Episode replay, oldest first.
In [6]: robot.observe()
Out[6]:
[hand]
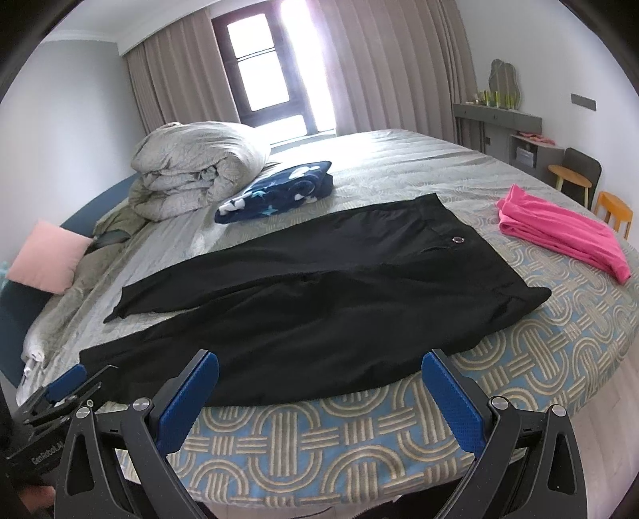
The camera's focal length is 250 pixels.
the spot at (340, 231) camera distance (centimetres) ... 43.7
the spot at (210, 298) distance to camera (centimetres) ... 37.0
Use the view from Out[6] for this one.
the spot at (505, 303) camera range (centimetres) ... 18.8
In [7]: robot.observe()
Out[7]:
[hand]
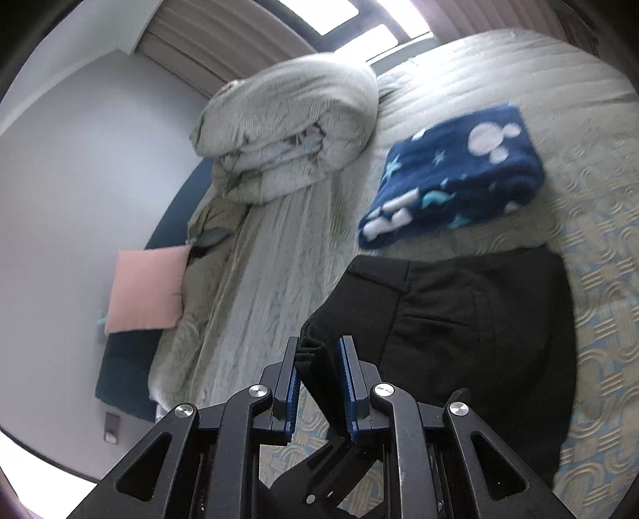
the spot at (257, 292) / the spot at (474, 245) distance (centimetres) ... 50.8
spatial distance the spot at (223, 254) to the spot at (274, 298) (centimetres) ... 39.4
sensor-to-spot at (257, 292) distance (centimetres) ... 62.2
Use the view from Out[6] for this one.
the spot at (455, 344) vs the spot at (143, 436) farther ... spot at (455, 344)
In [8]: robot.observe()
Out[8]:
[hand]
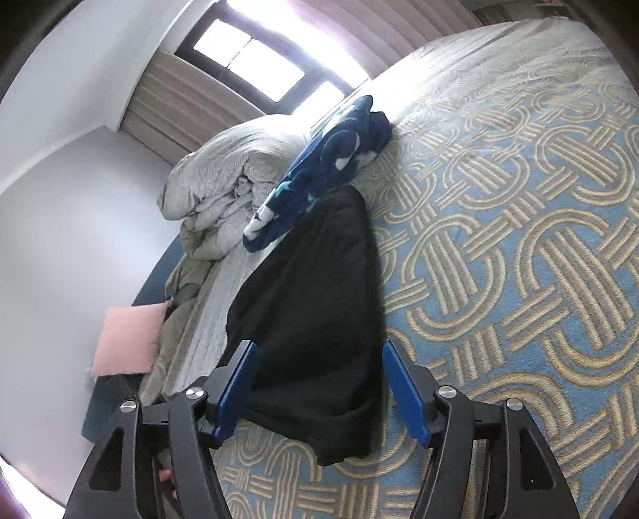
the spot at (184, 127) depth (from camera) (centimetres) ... 169.7
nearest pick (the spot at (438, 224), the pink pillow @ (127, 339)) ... spot at (438, 224)
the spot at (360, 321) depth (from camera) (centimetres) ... 14.2
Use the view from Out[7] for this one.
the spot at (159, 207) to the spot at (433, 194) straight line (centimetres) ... 139.2
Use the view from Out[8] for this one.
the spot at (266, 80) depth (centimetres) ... 164.7
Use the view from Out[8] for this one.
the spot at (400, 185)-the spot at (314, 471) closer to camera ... spot at (314, 471)
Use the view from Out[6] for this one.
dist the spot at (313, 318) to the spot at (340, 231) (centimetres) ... 20.7
